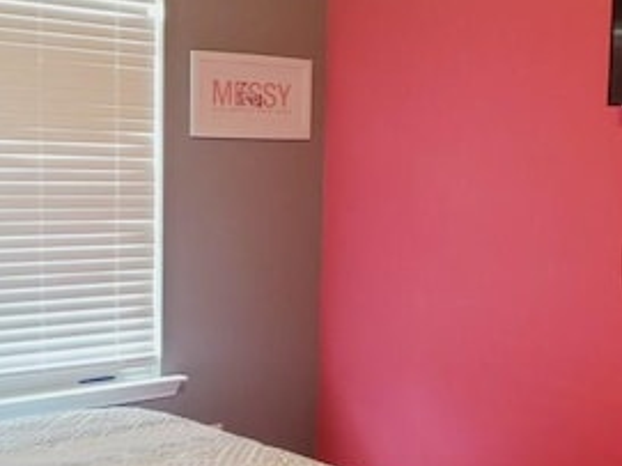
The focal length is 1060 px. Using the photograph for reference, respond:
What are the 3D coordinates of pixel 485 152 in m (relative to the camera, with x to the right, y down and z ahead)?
(0.58, -0.26, 3.51)

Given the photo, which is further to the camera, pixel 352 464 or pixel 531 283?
pixel 352 464

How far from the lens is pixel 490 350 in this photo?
11.5ft

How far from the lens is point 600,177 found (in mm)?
3184

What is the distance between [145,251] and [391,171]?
92cm

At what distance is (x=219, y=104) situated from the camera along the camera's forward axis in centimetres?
371

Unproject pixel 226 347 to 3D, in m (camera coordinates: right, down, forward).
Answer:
(-0.30, 0.41, 3.81)

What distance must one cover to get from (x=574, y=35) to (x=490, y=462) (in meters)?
1.41

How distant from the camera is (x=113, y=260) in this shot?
3.56 metres

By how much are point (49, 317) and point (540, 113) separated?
169 centimetres

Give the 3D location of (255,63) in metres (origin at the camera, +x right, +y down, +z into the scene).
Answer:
(-0.19, -0.60, 3.79)

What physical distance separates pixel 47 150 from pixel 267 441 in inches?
53.5

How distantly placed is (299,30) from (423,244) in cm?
92

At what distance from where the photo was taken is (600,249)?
3188mm

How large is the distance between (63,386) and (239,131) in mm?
1069

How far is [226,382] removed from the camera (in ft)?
12.5

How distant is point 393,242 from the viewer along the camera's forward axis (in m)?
3.82

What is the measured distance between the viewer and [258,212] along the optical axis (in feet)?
12.7

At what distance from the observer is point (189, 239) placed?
3687 millimetres
